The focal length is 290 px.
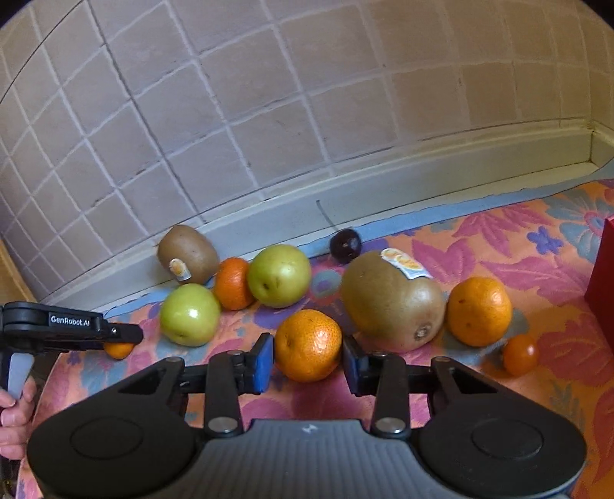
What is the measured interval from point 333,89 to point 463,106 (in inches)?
5.18

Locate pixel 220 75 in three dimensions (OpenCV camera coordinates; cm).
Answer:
(-7.8, -17.3, 20.1)

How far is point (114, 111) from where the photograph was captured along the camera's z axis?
206 millimetres

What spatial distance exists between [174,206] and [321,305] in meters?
0.20

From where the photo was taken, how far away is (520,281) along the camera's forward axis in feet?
0.51

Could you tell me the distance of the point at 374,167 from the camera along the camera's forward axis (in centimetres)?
26.2

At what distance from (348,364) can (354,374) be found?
11 millimetres

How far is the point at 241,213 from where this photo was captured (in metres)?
0.29

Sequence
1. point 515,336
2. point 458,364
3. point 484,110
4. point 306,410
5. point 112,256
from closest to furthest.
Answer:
point 458,364 → point 515,336 → point 306,410 → point 484,110 → point 112,256

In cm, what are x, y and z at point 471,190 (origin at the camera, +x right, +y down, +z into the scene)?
(17.3, -8.7, 26.0)

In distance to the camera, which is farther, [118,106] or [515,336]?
[118,106]

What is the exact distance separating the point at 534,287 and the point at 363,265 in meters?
0.12

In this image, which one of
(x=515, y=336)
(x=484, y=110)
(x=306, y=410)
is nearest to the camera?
(x=515, y=336)

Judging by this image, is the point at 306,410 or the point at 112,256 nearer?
the point at 306,410

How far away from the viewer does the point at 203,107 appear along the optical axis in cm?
22.0

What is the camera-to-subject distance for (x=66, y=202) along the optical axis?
0.866 feet

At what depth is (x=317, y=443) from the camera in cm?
5.1

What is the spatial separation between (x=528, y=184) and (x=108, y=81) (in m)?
0.45

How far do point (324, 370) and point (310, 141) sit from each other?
0.21m

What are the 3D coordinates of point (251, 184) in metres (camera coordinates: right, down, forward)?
(-0.058, -0.088, 0.277)

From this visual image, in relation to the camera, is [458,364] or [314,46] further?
[314,46]

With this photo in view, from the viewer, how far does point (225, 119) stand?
0.23 meters

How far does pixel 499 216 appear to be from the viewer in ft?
0.67
